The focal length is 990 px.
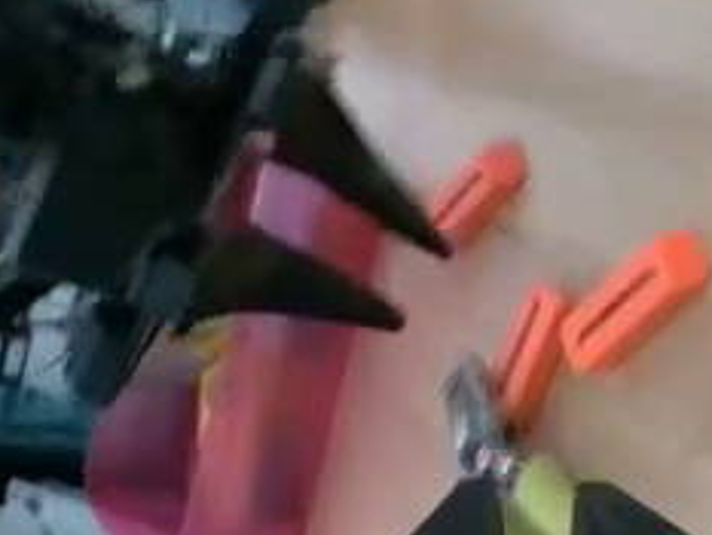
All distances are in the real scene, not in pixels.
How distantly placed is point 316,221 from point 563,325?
16.6 centimetres

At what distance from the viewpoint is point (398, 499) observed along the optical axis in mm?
439

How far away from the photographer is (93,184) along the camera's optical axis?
0.976ft

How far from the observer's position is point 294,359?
1.603 feet

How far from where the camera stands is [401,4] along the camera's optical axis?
514 millimetres

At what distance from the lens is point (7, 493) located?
2.071ft

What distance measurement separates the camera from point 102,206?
0.302m

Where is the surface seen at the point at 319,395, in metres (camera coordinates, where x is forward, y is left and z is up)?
(0.498, 0.017, -0.065)

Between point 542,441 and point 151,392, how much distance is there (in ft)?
1.093

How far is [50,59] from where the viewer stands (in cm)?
28.6

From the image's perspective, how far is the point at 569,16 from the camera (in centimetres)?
38.9

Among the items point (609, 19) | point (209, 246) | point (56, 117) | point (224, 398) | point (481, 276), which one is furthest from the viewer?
point (224, 398)

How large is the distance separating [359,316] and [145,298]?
8.2 cm

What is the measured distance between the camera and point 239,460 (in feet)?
1.587

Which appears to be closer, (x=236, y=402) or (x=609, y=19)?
(x=609, y=19)

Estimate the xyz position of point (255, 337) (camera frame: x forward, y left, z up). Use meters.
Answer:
(0.477, 0.047, -0.034)

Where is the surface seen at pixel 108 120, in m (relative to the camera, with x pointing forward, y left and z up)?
(0.292, 0.069, 0.040)

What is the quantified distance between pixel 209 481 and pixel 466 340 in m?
0.151

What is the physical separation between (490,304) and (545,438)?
2.68 inches

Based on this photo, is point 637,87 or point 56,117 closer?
point 56,117

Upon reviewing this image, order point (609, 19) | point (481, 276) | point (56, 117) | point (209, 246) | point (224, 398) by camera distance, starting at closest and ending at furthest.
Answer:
1. point (56, 117)
2. point (209, 246)
3. point (609, 19)
4. point (481, 276)
5. point (224, 398)

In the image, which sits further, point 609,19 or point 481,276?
point 481,276

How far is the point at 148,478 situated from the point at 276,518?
0.529 ft
